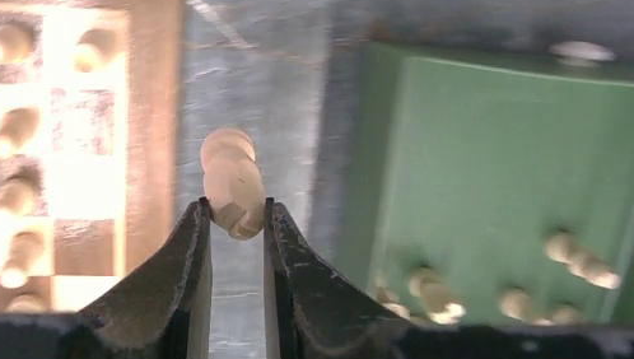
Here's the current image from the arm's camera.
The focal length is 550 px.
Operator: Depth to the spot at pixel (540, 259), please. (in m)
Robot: 0.341 m
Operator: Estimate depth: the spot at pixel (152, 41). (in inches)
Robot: 8.9 in
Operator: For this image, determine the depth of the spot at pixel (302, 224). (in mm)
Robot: 300 mm
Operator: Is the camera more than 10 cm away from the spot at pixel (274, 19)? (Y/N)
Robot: Y
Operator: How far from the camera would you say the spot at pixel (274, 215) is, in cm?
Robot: 12.8 cm
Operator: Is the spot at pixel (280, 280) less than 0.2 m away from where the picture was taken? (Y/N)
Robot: Y
